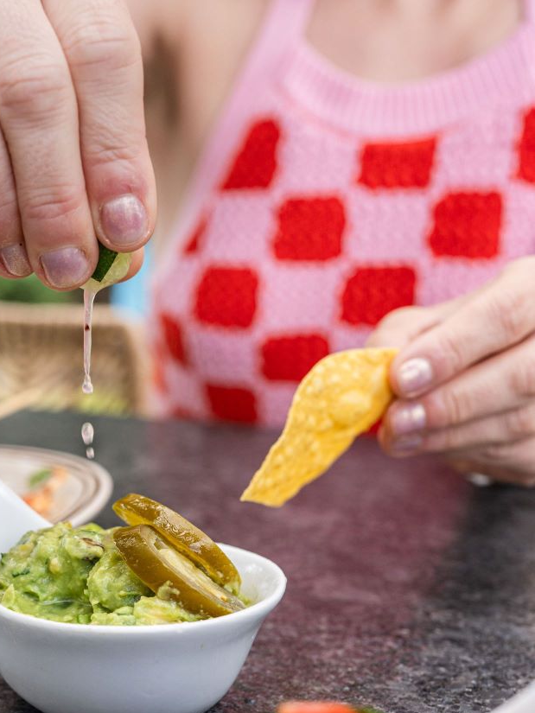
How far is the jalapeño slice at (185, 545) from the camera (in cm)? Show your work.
Endpoints: (117, 500), (240, 581)
True size ≈ 3.9 cm
Size in pixels = √((240 - 117)² + (581 - 500)²) = 147 px
Focal length ≈ 1750 px
Distance = focal length × true size / size in pixels = 1750 × 3.9 / 147 = 46.4 cm
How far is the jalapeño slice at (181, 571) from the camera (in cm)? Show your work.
Endpoints: (115, 529), (223, 616)
True size ≈ 3.6 cm
Size in pixels = √((223 - 115)² + (616 - 529)²) = 139 px
Distance = focal length × true size / size in pixels = 1750 × 3.6 / 139 = 45.3 cm
